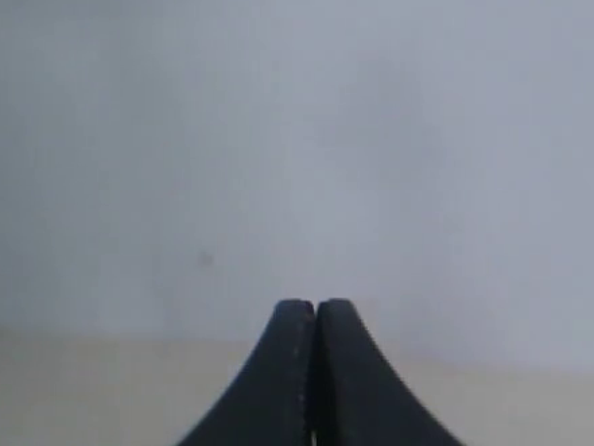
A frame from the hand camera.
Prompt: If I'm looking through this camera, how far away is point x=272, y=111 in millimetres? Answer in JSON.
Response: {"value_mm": 767}

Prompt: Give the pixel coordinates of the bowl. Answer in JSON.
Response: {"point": null}

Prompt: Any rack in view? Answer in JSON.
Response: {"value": false}

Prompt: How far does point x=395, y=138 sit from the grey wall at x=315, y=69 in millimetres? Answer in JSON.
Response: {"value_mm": 119}

